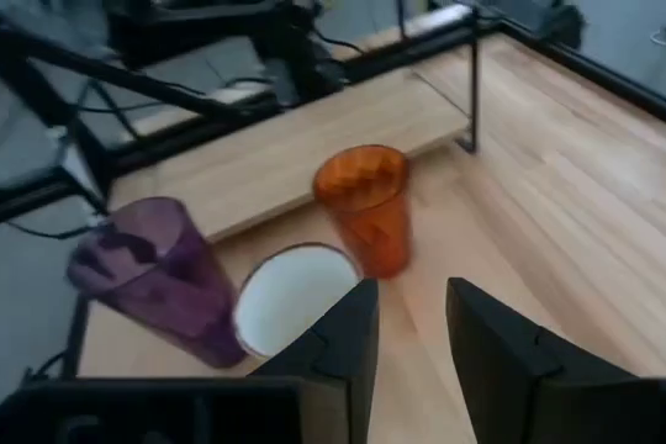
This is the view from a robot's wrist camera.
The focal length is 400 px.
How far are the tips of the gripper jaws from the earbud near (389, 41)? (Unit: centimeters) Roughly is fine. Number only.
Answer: Not in this picture
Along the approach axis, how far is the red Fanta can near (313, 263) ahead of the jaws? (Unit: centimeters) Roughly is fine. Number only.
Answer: Can't see any red Fanta can
